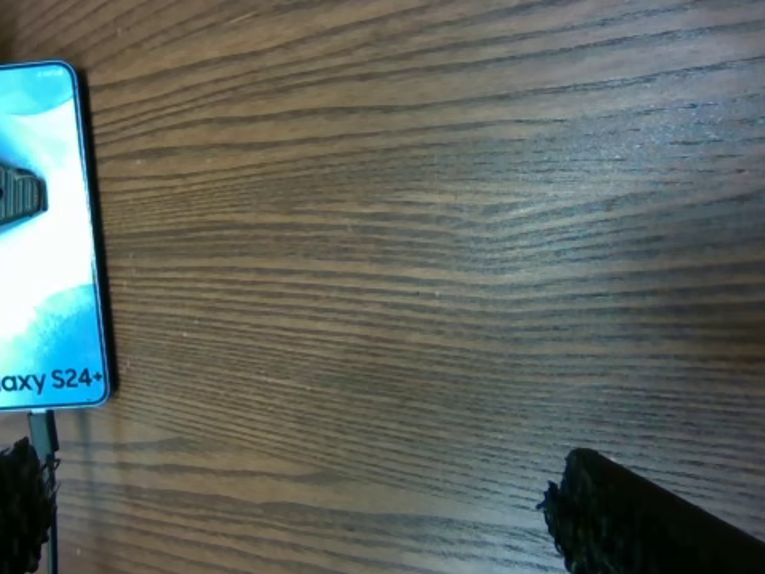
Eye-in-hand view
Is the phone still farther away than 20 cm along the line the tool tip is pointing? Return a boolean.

false

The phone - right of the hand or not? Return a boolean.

false

